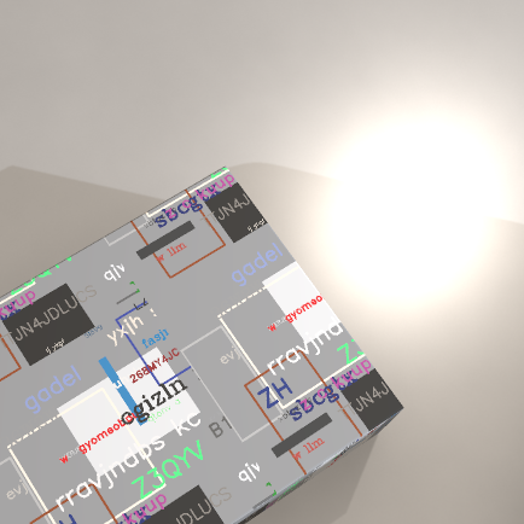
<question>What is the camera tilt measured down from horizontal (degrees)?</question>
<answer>68</answer>
